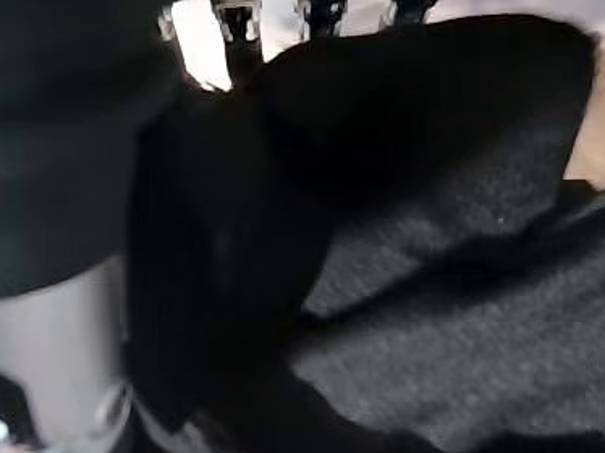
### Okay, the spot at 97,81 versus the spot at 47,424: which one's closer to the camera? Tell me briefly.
The spot at 97,81 is in front.

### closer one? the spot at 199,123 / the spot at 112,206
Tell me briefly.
The spot at 112,206, it seems.

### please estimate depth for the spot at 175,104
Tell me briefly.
It's 0.095 metres away.

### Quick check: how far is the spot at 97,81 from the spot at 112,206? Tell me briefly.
Just about 0.020 metres.

